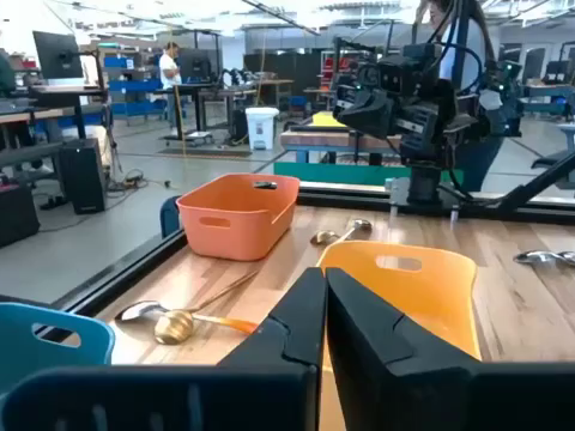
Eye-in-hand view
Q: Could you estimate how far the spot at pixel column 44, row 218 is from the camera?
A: Approx. 10.7 feet
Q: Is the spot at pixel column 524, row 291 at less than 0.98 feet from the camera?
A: No
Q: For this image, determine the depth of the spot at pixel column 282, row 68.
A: Approx. 17.6 feet
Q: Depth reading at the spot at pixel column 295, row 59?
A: Approx. 17.4 feet
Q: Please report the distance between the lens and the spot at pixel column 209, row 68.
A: Approx. 17.5 feet
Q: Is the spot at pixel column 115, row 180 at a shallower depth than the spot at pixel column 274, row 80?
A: Yes
